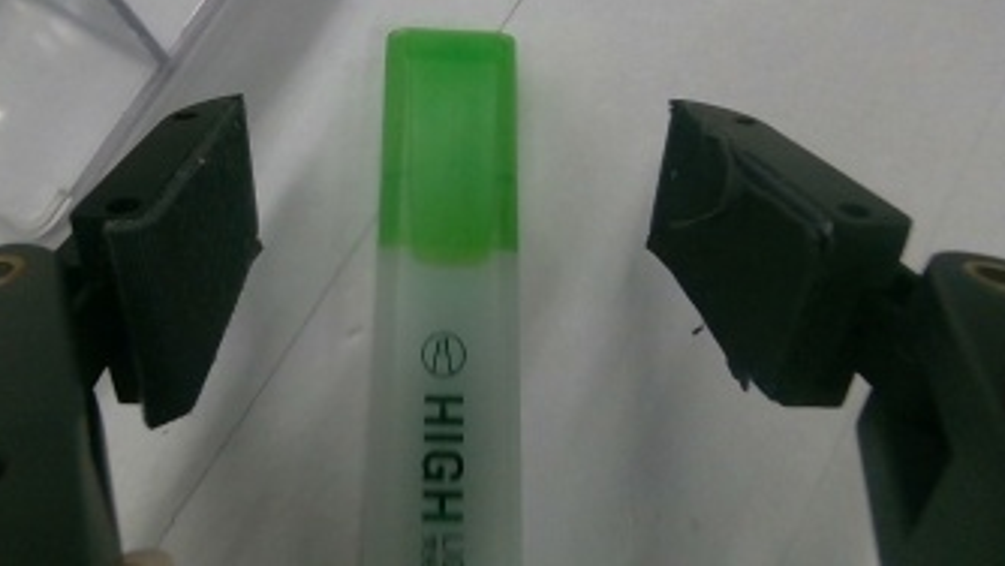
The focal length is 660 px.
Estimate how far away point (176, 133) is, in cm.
9.4
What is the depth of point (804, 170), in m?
0.083
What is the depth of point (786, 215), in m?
0.078
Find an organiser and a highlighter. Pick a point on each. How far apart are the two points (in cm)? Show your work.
Organiser: at (13, 55), depth ~ 12.6 cm
Highlighter: at (446, 281), depth ~ 10.6 cm
Gap in the image plane ~ 9.3 cm
Depth gap = 12.6 - 10.6 = 2.0 cm
Straight-line distance = sqrt(gap in the image plane**2 + depth gap**2) = sqrt(9.3**2 + 2.0**2) = 9.5 cm
